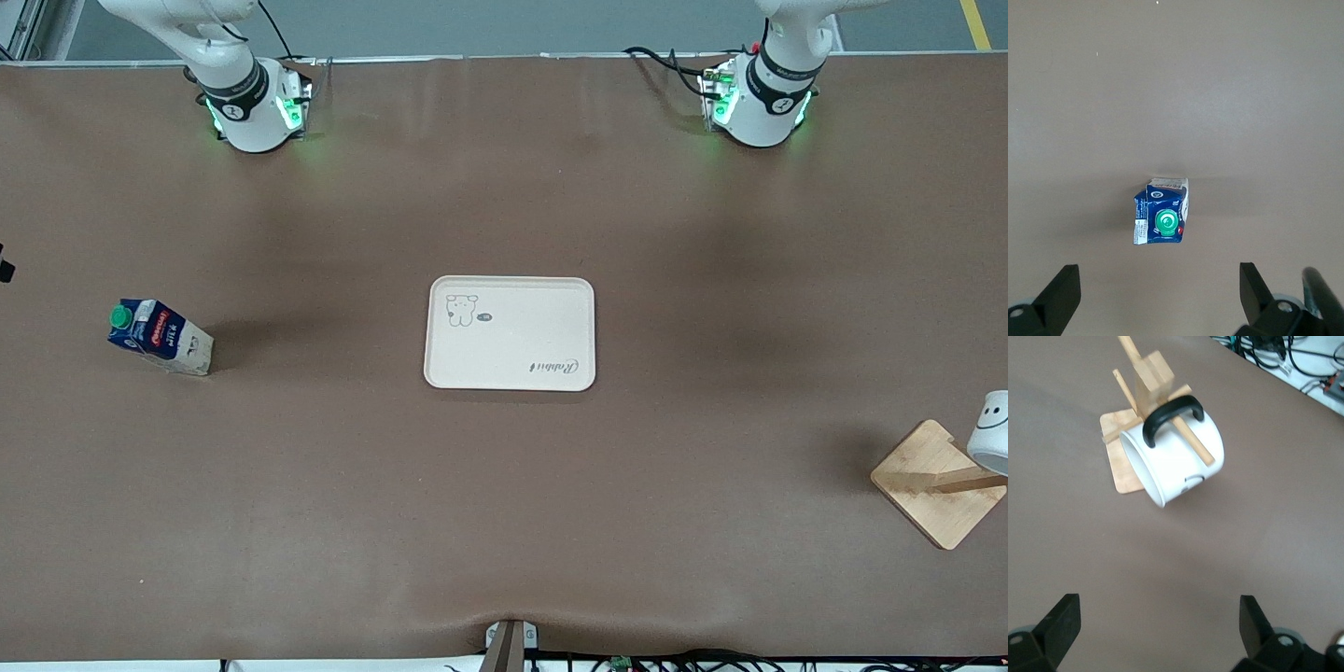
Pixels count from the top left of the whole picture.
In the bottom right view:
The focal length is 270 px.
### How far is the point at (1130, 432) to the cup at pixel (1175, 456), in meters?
0.055 meters

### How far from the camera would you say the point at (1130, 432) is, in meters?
0.284 meters

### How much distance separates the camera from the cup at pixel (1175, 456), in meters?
0.272 meters

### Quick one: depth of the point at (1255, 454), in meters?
0.585 meters

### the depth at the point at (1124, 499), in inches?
21.9 inches

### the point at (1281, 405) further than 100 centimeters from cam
no

